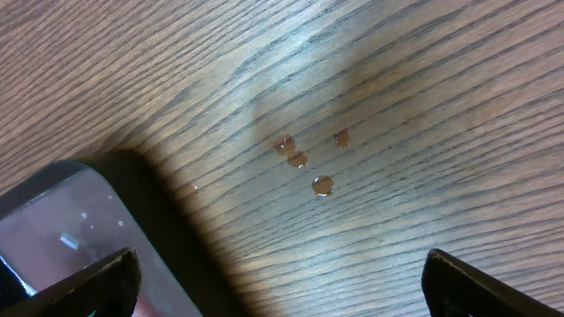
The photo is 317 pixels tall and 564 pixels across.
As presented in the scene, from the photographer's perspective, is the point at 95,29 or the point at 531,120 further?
the point at 95,29

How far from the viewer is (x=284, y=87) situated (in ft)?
0.545

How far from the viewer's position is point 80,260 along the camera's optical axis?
230mm

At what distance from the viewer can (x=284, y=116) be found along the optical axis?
17.1 cm

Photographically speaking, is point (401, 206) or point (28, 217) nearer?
point (401, 206)

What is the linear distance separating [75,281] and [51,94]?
0.175 meters

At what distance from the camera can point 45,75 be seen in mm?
187

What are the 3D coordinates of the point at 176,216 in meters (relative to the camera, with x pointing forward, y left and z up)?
(0.201, 0.072, -0.040)

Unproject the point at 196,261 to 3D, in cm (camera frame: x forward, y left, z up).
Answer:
(19.8, 5.7, -6.9)

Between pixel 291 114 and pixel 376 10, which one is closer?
pixel 376 10

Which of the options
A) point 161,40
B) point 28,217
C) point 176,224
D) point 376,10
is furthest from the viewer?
point 28,217

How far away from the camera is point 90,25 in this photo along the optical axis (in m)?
0.172

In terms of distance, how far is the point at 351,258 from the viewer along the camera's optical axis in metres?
0.196

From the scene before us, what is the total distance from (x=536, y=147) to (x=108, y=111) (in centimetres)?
25.0

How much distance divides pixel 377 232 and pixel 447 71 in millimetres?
101

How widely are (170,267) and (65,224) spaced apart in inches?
4.33

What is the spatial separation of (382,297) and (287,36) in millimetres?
179

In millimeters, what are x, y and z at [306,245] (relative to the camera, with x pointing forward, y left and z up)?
(198, -16, -58)

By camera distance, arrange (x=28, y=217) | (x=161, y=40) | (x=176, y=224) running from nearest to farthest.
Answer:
(x=161, y=40)
(x=176, y=224)
(x=28, y=217)

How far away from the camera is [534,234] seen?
0.171 m

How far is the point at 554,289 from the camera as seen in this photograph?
0.180 metres

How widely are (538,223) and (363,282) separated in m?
0.108

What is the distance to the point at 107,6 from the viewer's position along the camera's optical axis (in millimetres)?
167
